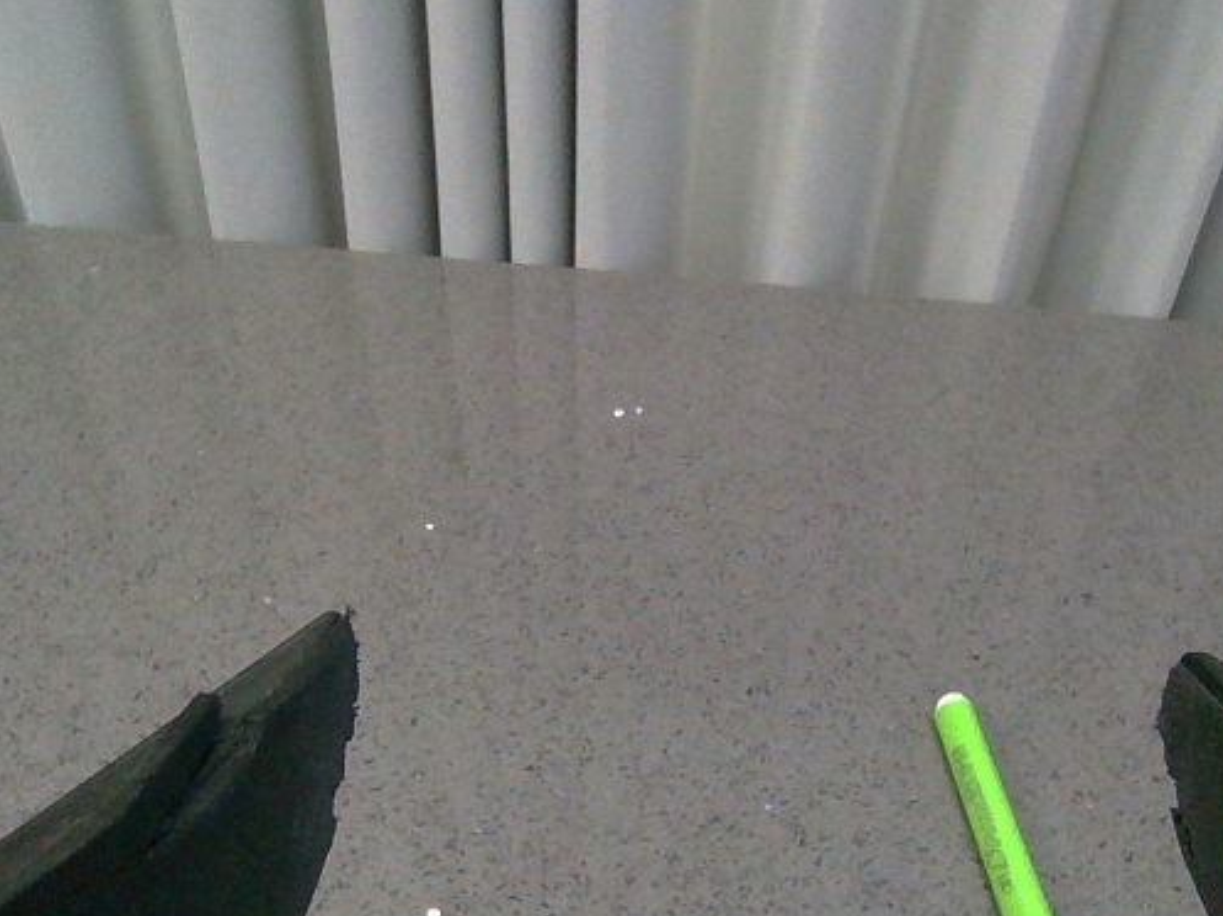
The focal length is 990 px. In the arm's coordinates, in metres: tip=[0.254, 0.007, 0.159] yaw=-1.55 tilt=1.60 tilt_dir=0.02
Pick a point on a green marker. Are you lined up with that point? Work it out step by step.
Green marker: pixel (1007, 863)
Going straight down, the gripper lands: below the image
Error right in the image ≈ 0.107 m
Error up in the image ≈ 0.134 m
Image right, in the arm's axes = (cos(yaw), sin(yaw)) = (cos(-1.55), sin(-1.55)) = (0.021, -1.000)
Image up, in the arm's axes = (-sin(yaw), cos(yaw)) = (1.000, 0.021)
Move = error right × image right + error up × image up = 0.107 × (0.021, -1.000) + 0.134 × (1.000, 0.021) = (0.136, -0.104) m
Target = tip + move = (0.254, 0.007) + (0.136, -0.104) = (0.390, -0.097) m
Distance to move = √(0.136² + (-0.104)²) = 0.171 m
Lined up (within 0.02 m)? 0.171 ≥ 0.02, so no
